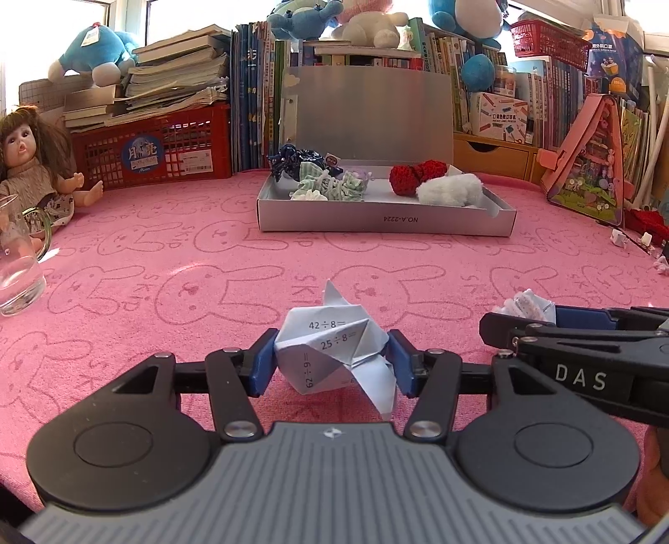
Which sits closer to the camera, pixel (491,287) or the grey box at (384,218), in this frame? pixel (491,287)
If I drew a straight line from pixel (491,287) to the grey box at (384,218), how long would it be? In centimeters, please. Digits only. 13.0
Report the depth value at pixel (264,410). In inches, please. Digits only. 5.7
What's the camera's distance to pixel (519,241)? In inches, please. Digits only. 12.9
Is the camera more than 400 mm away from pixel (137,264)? No.
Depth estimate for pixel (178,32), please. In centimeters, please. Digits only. 57.9
